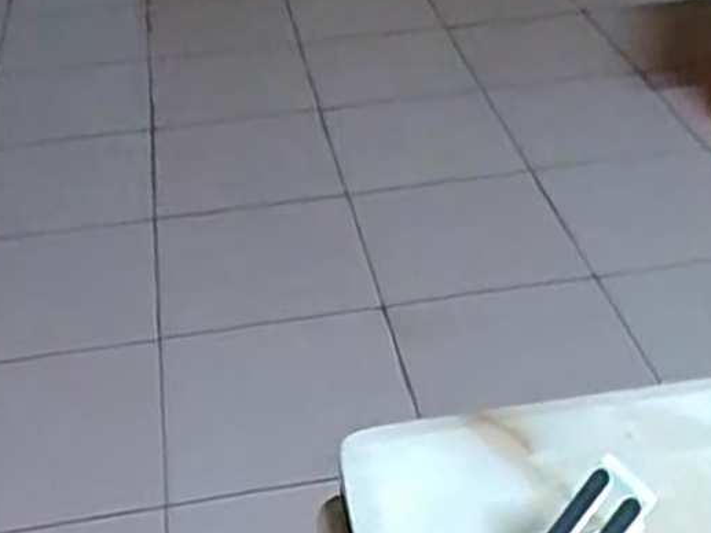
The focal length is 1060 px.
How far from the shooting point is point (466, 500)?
0.568 meters

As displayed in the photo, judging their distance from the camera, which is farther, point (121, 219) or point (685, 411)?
point (121, 219)

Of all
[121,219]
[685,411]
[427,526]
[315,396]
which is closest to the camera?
[427,526]

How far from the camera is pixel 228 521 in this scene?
3.685 feet

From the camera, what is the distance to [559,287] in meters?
1.484

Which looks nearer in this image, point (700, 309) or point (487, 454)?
point (487, 454)

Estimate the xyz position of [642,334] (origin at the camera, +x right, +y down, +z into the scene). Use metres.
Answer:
(0.412, 0.098, 1.501)

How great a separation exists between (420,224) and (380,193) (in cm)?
8.1

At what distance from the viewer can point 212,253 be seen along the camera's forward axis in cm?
168.0

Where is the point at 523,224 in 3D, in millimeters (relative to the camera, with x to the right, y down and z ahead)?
(256, -63, 1611)

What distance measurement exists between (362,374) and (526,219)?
1.212ft

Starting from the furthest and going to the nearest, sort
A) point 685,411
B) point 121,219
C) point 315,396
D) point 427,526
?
point 121,219, point 315,396, point 685,411, point 427,526

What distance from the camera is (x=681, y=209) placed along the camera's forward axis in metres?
1.530

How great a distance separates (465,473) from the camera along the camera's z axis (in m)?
0.583

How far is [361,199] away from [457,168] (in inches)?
6.24

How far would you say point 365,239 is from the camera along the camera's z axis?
1712mm

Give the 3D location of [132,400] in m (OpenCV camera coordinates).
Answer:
(-0.306, 0.185, 1.453)

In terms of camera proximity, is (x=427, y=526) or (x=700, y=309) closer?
(x=427, y=526)

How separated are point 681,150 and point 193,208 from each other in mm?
778

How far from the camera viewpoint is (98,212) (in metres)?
1.638

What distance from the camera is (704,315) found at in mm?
1496

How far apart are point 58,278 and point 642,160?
0.909m

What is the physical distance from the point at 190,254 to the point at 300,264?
7.07 inches
